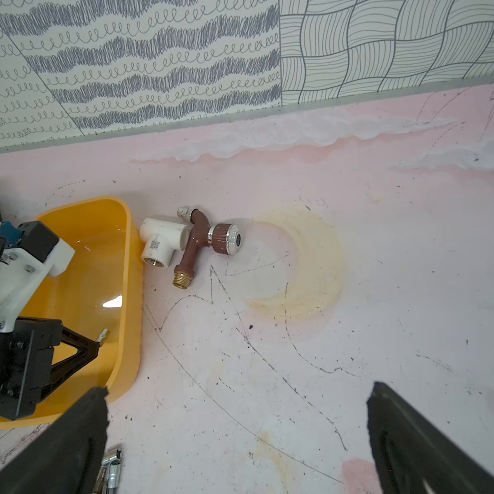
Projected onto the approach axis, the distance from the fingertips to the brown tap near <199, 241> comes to 267 mm.
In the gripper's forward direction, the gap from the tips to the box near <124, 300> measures 179 mm.
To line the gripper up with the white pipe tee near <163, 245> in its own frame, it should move 96 mm to the left and 79 mm down.
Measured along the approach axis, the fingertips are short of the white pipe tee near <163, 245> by 261 mm.
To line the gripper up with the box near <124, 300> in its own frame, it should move 122 mm to the left and 100 mm down.
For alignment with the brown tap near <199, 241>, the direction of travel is left.
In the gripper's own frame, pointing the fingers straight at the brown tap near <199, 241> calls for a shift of 48 mm to the left and 77 mm down.
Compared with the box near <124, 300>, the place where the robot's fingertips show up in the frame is lower.
